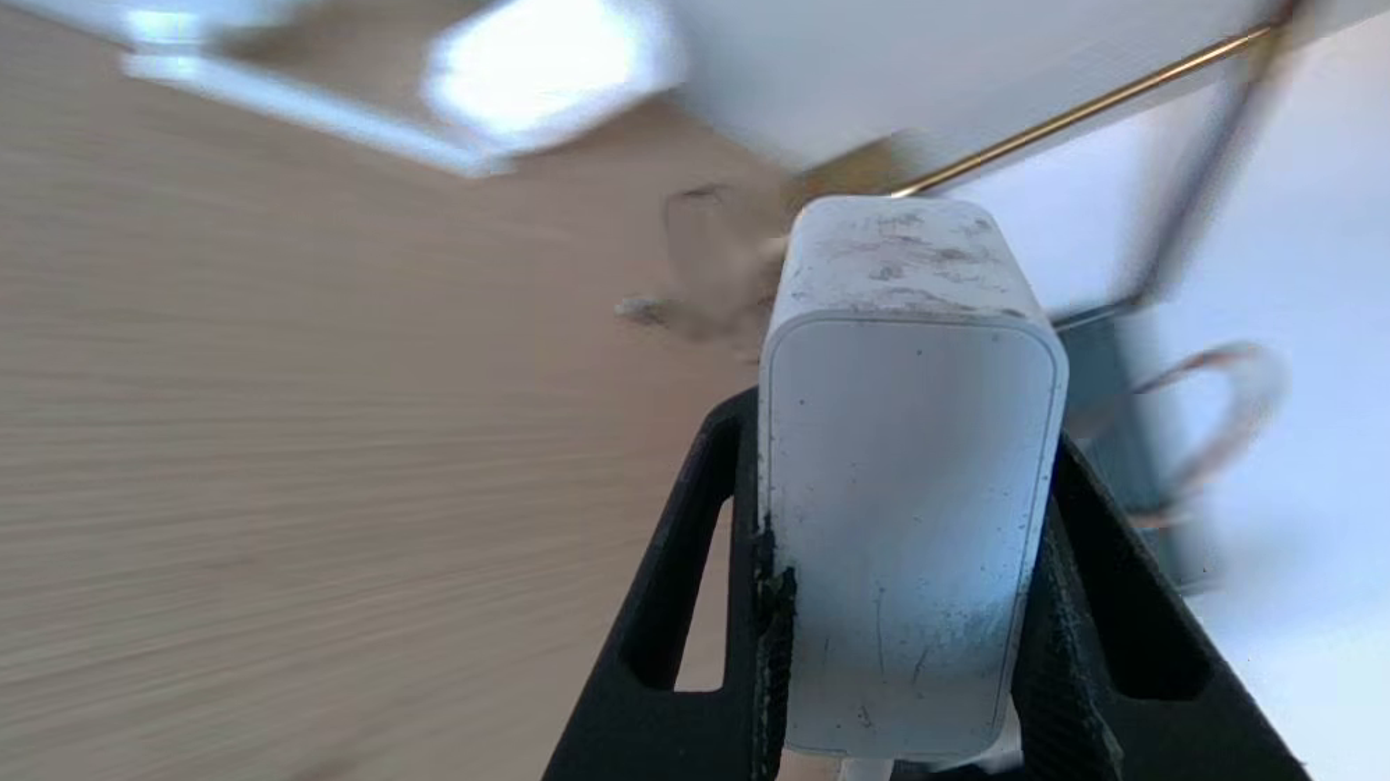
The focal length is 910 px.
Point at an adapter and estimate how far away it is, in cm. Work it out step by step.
Location: (908, 492)
Opposite edges: (757, 471), (1048, 489)
Size in the image = sqrt((1048 - 757)^2 + (489 - 471)^2) = 292 px
Actual size: about 2.9 cm
Distance = focal length * actual size / size in the image = 910 * 2.9 / 292 = 9.0 cm
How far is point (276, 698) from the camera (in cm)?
32.4
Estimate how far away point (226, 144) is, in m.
0.360
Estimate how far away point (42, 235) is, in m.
0.295
